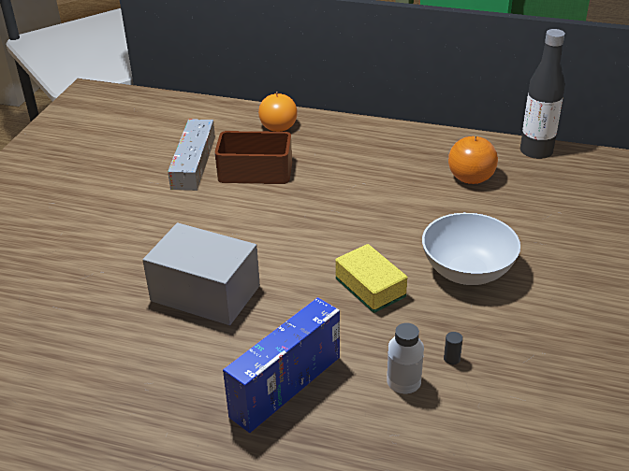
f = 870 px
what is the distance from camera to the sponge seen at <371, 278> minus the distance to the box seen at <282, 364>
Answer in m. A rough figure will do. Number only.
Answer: 0.2
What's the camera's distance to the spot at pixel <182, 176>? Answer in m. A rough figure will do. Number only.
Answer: 1.5
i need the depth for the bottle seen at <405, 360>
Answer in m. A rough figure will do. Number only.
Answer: 1.1
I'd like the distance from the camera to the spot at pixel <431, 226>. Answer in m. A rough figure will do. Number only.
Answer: 1.3
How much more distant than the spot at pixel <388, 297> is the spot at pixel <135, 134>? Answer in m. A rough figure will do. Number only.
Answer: 0.4
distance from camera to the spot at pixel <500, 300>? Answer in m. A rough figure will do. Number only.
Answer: 1.3
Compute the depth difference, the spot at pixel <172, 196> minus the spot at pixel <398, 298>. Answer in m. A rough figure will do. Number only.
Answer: 0.2
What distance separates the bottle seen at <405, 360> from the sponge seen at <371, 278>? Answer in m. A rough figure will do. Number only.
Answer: 0.2
